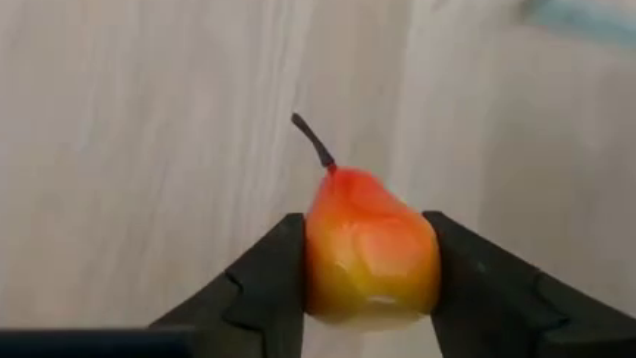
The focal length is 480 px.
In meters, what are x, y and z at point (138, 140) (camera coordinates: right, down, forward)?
(-0.075, -0.016, 0.197)

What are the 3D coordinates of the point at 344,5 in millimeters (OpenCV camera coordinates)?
(13, -84, 226)

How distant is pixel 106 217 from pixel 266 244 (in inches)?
5.01

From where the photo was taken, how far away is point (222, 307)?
64 millimetres

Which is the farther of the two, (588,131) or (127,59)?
(588,131)

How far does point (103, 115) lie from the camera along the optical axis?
19.5cm

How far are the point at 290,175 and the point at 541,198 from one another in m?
0.123

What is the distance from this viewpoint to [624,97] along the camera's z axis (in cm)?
25.1

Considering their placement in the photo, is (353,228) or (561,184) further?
(561,184)

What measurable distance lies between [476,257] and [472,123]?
0.162m

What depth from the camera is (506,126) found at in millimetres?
234

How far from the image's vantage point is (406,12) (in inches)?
9.14

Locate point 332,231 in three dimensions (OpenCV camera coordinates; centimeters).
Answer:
(0.3, 1.0, 9.1)

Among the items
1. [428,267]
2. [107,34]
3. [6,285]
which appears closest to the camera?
[428,267]

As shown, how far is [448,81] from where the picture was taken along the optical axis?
0.759ft

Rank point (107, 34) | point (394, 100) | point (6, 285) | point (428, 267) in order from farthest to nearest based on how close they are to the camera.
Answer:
point (394, 100)
point (107, 34)
point (6, 285)
point (428, 267)

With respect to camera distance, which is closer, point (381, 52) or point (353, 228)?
point (353, 228)

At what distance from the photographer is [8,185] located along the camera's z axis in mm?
184

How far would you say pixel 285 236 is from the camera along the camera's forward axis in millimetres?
91

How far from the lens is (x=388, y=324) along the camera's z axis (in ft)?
0.309

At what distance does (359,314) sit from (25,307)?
14.9cm

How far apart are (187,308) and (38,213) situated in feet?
0.495

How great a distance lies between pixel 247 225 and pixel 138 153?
2.12 inches
